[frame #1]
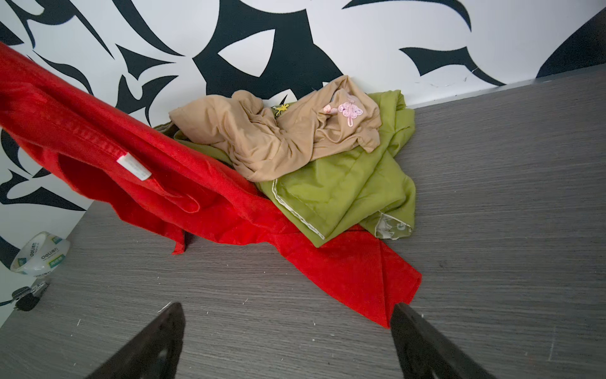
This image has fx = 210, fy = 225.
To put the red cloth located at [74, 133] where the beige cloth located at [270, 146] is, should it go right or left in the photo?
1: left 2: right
2
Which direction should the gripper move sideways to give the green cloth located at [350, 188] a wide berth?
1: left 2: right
1
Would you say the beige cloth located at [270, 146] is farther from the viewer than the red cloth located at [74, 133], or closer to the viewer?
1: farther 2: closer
1
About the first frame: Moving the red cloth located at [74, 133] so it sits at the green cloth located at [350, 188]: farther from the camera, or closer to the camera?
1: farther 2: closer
1
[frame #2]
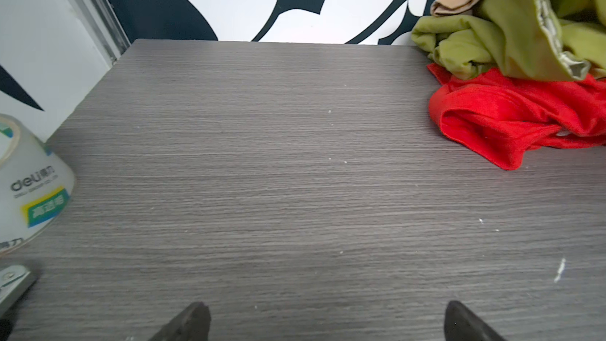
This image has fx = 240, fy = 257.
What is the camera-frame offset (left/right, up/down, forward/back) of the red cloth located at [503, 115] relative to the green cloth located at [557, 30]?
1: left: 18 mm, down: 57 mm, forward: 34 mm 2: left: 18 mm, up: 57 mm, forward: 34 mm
1
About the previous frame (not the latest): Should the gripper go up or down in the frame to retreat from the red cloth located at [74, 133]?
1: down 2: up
1
